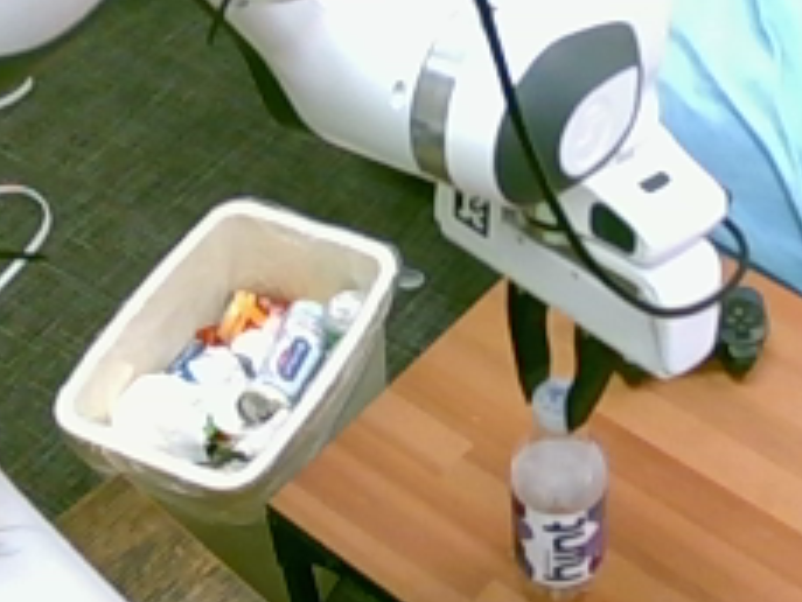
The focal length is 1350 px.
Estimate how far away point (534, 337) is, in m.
0.851
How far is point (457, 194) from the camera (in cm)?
83.8
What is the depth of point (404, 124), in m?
0.632
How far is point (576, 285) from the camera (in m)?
0.783
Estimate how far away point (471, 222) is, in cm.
83.8
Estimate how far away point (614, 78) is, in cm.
63.3
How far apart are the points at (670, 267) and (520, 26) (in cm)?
17.3
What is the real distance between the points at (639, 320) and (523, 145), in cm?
18.0
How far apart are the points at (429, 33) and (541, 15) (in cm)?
5.2
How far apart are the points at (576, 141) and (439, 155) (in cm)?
6.4
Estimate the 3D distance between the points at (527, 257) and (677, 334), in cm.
11.7
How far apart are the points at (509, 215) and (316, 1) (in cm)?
21.8
